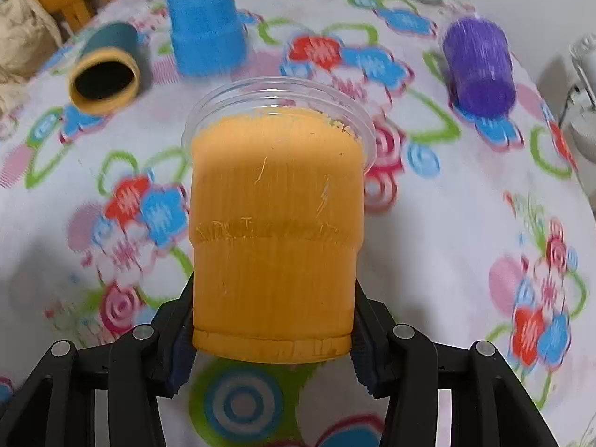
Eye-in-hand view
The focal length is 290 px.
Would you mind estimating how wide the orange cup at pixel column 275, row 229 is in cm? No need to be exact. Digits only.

5

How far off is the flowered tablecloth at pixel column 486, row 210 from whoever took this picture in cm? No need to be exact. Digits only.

15

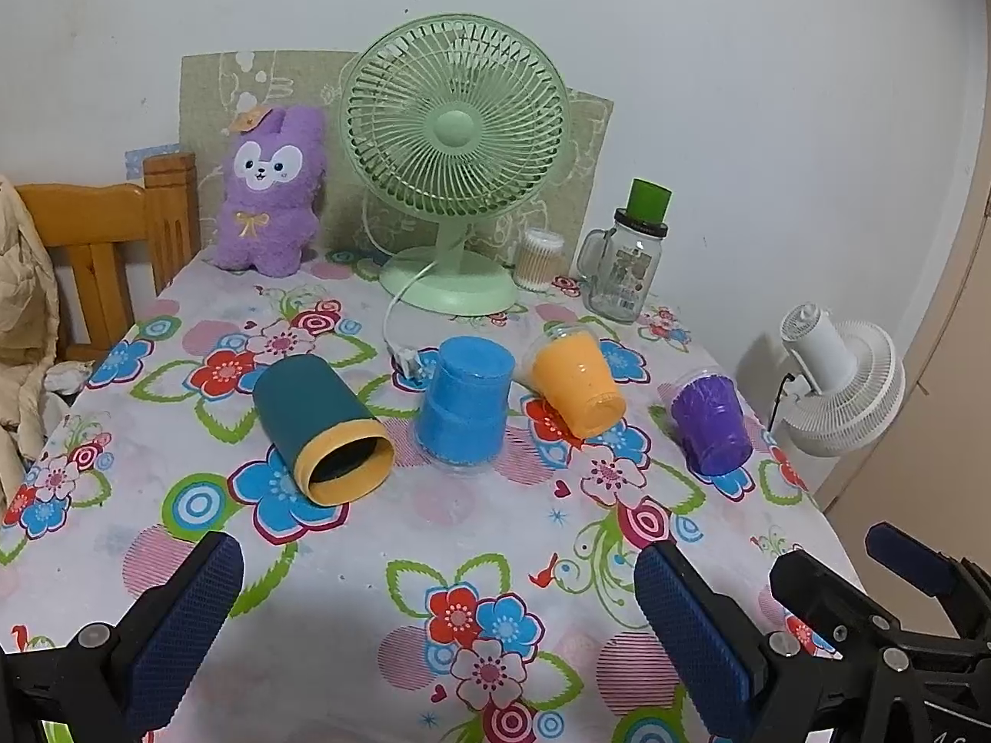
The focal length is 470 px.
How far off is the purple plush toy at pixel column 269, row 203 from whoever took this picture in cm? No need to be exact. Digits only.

51

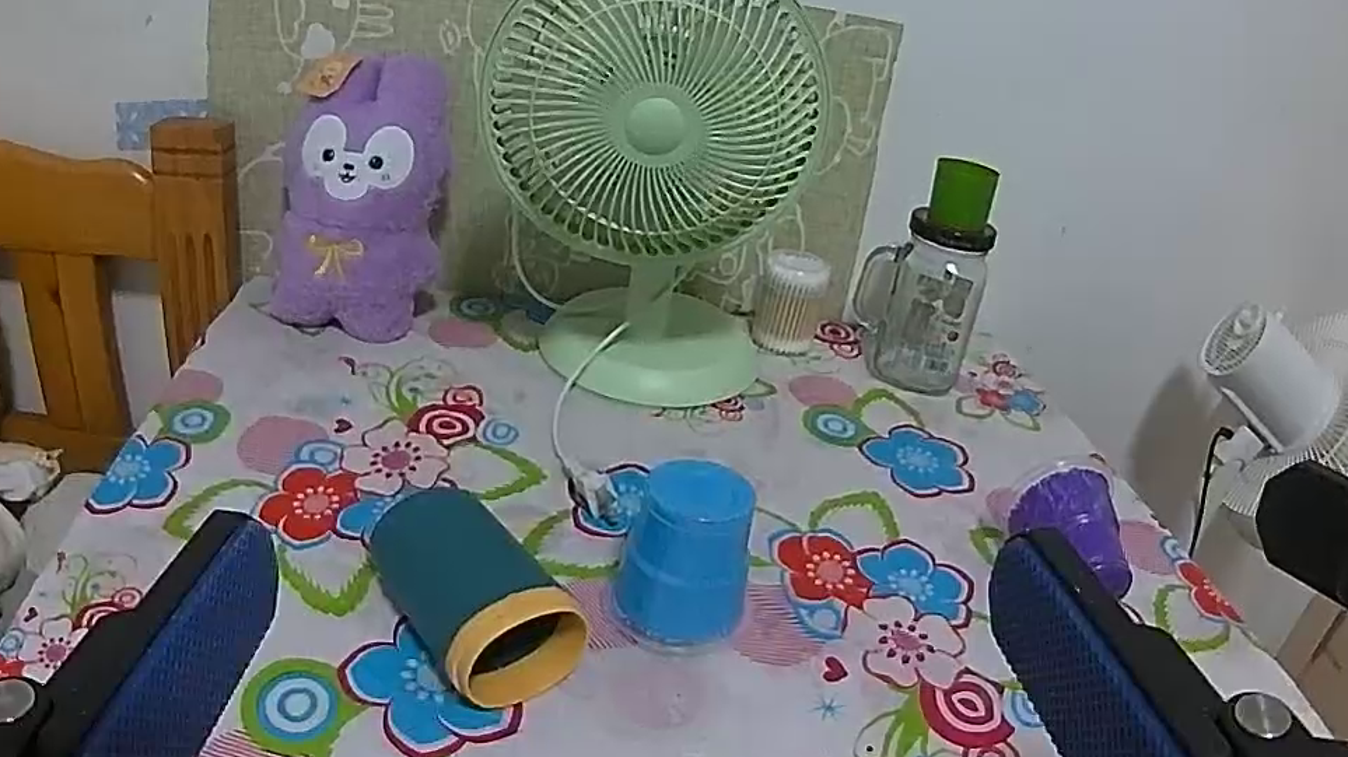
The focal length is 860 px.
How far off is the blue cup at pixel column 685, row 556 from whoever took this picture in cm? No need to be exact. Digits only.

38

